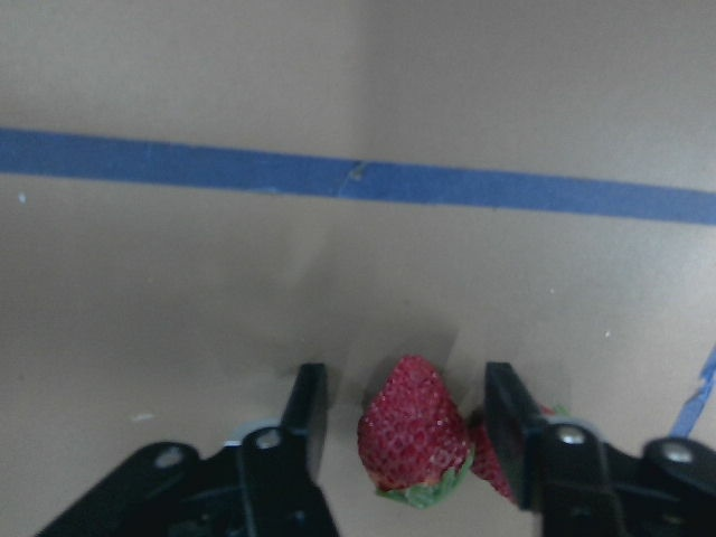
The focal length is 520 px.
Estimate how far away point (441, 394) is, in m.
0.149
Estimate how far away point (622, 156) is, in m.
0.139
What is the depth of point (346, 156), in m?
0.123
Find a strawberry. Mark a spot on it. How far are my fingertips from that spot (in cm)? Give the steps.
Where the fingertips would meet: at (404, 393), depth ≈ 15.9 cm
Strawberry: at (414, 441), depth ≈ 14.1 cm
Forward = object depth - fingertip depth = 14.1 - 15.9 = -1.8 cm
Right of the fingertips ≈ 0.1 cm
Down from the fingertips ≈ 0.9 cm
Total distance = √(forward² + right² + down²) = √((-1.8)² + 0.1² + 0.9²) = 2.0 cm
